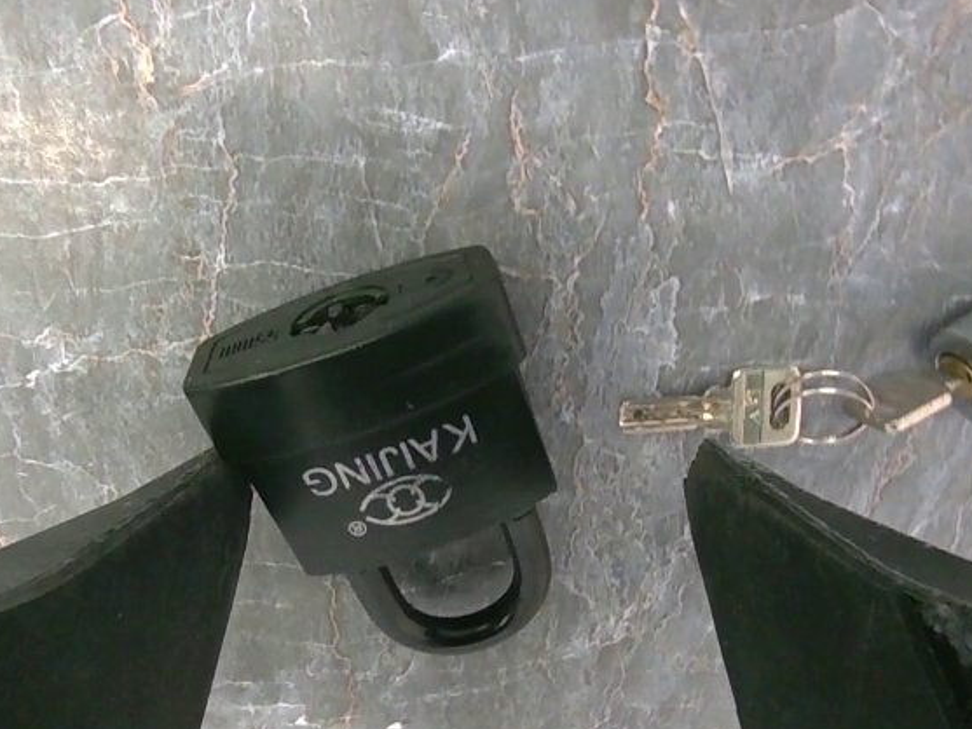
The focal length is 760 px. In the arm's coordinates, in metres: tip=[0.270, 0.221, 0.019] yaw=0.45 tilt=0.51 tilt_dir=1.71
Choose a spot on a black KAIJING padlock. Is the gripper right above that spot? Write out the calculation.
Black KAIJING padlock: pixel (376, 415)
Where the gripper would land: (466, 449)
Offset right in the image: about -0.018 m
Offset up in the image: about 0.018 m
Image right, in the arm's axes = (cos(yaw), sin(yaw)) = (cos(0.45), sin(0.45)) = (0.900, 0.435)
Image up, in the arm's axes = (-sin(yaw), cos(yaw)) = (-0.435, 0.900)
Move = offset right * image right + offset up * image up = -0.018 * (0.900, 0.435) + 0.018 * (-0.435, 0.900) = (-0.024, 0.008) m
Target = tip + move = (0.270, 0.221) + (-0.024, 0.008) = (0.246, 0.229) m
Distance to move = sqrt((-0.024)^2 + 0.008^2) = 0.025 m
Lined up (within 0.02 m)? 0.025 >= 0.02, so no
